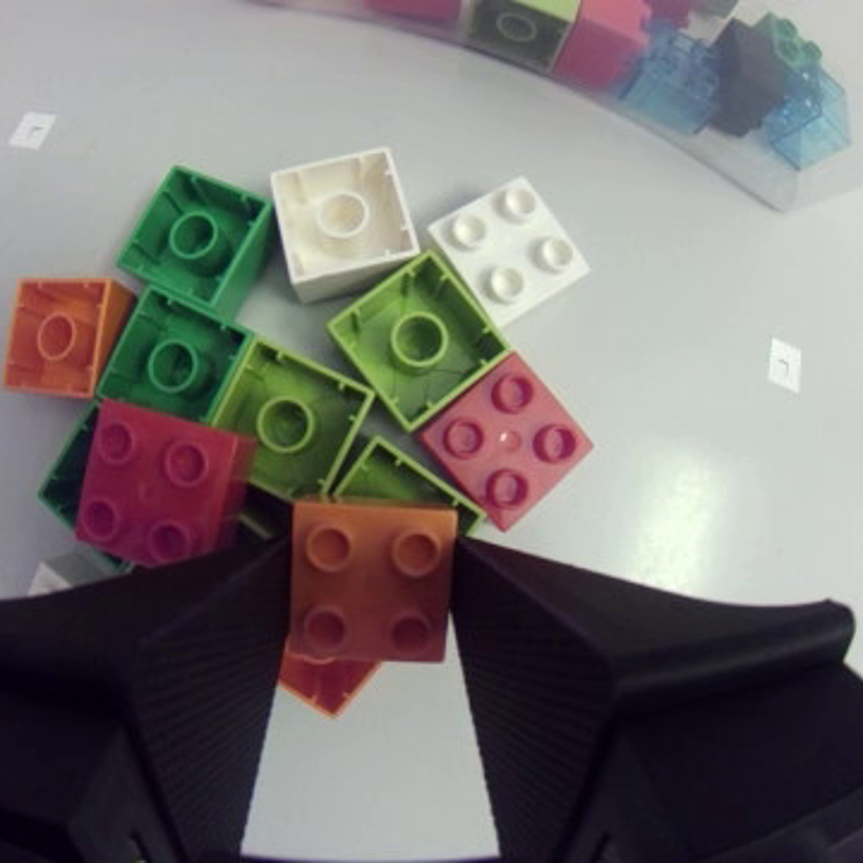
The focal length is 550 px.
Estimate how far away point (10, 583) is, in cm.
14.0
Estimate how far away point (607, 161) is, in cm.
15.4
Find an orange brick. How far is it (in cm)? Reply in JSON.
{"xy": [68, 310], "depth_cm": 13.2}
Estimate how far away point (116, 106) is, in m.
0.15
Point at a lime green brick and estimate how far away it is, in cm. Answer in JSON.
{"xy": [296, 406], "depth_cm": 12.6}
